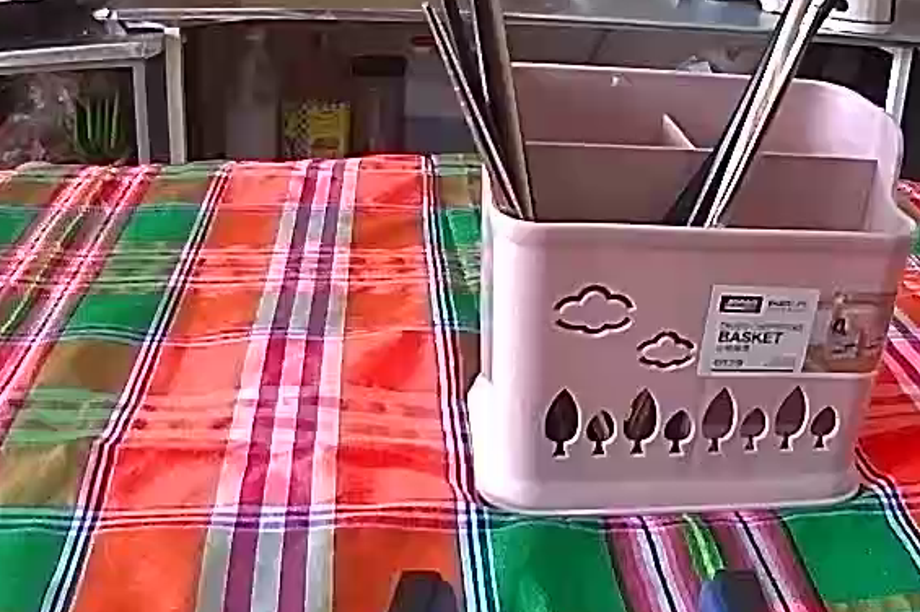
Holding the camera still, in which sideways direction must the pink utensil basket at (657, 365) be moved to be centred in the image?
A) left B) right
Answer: A
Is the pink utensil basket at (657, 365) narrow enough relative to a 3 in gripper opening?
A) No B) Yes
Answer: A
